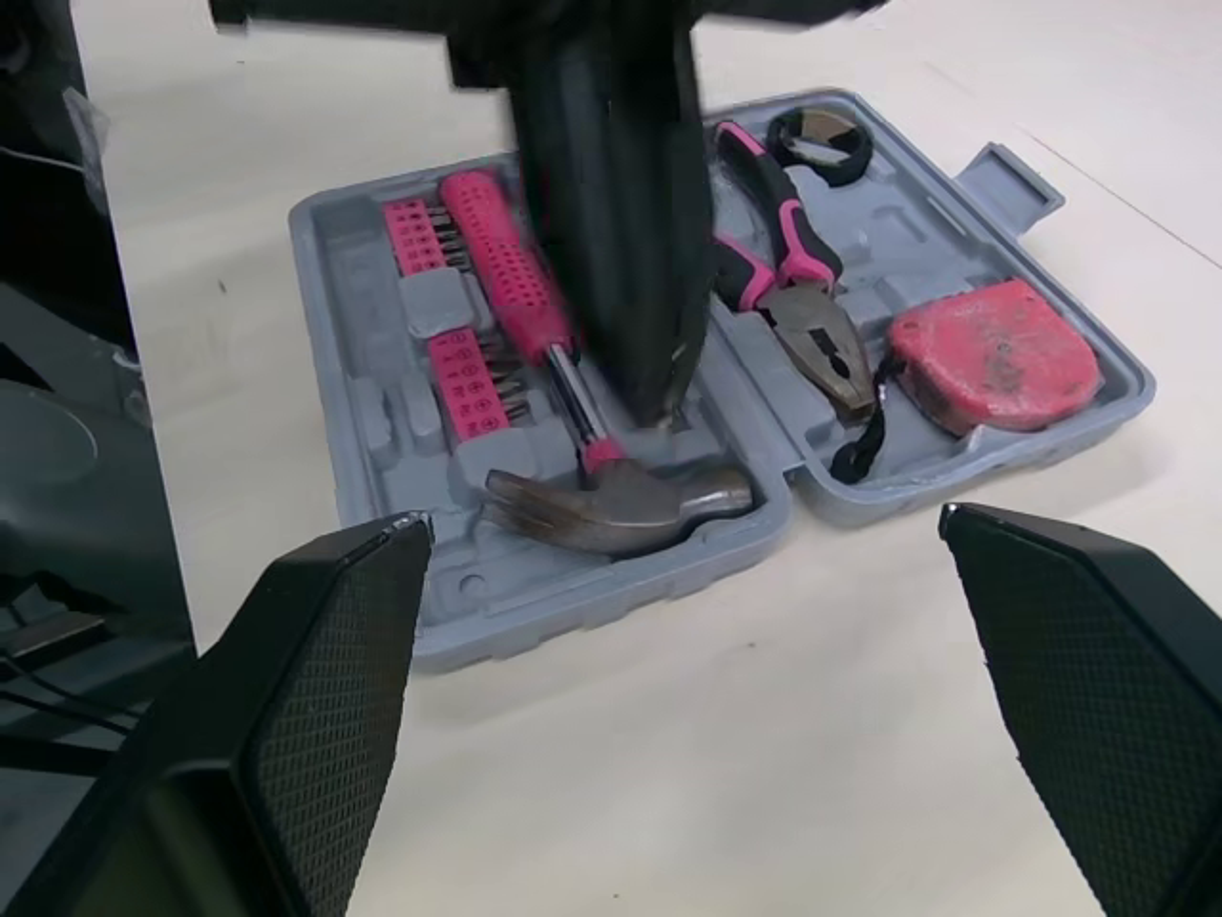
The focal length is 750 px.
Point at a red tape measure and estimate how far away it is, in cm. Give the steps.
Position in the image: (993, 356)
Endpoints: (901, 388), (1083, 337)
Size in pixels = √((1083 − 901)² + (388 − 337)²) = 189 px
True size ≈ 6.1 cm
Depth = focal length × true size ÷ size in pixels = 750 × 6.1 ÷ 189 = 24.2 cm
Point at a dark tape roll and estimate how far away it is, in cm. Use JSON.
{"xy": [821, 138], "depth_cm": 33.7}
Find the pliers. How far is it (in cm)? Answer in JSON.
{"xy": [802, 287], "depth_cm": 26.7}
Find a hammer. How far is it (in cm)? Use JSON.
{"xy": [611, 505], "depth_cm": 21.0}
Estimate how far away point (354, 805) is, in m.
0.073
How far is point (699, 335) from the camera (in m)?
0.139
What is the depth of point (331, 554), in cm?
8.0
